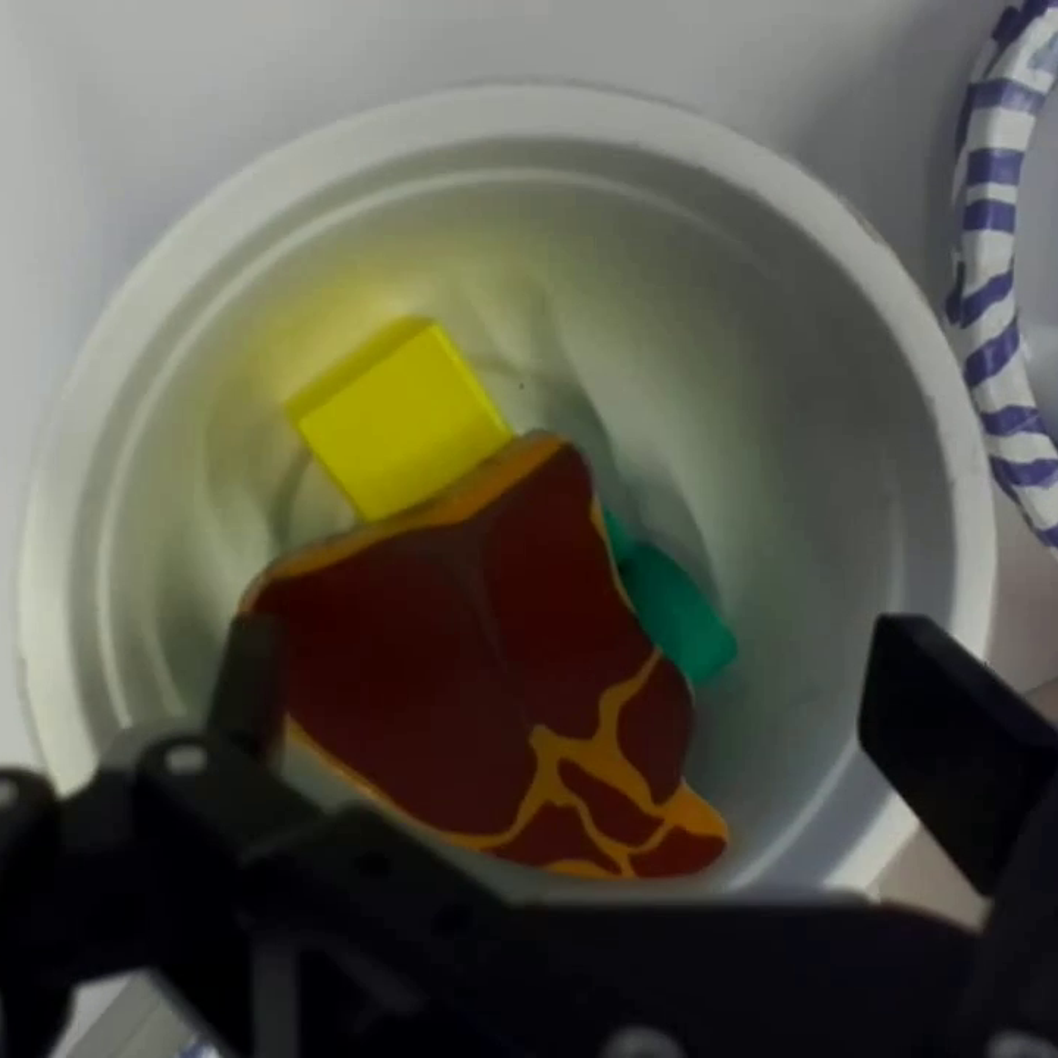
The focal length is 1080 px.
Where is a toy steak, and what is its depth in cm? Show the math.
Position in the image: (448, 663)
Endpoints: (400, 512), (572, 876)
Size in pixels = sqrt((572 - 400)^2 + (876 - 512)^2) = 403 px
True size ≈ 6.9 cm
Depth = focal length * true size / size in pixels = 1080 * 6.9 / 403 = 18.5 cm
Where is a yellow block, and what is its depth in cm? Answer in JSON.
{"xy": [403, 419], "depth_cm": 19.0}
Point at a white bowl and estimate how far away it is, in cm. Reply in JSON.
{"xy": [772, 250], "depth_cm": 17.0}
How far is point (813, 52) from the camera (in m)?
0.221
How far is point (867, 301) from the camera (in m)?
0.170
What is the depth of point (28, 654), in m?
0.162
